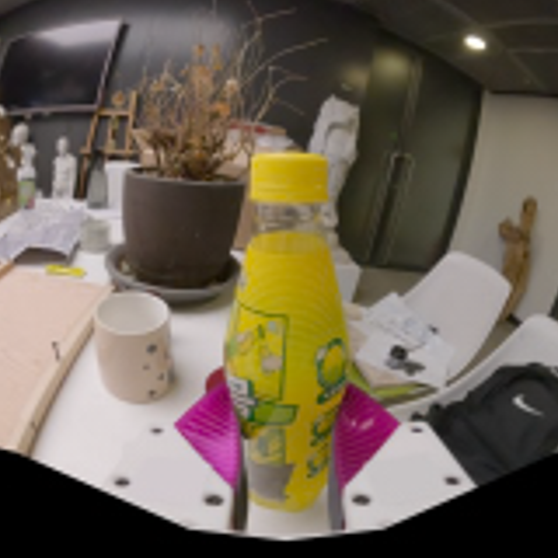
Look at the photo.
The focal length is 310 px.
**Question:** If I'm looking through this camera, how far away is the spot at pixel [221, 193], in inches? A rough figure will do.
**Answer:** About 18 in from the camera.

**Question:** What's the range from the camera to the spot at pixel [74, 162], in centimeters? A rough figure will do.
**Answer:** 194 cm or so.

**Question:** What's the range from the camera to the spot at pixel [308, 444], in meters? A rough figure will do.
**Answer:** Its depth is about 0.12 m.

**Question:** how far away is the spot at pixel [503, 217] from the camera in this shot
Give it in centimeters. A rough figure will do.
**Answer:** It's 276 cm away.

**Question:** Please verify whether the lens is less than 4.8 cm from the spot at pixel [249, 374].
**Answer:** no

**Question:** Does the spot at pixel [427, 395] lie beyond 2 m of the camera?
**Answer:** no

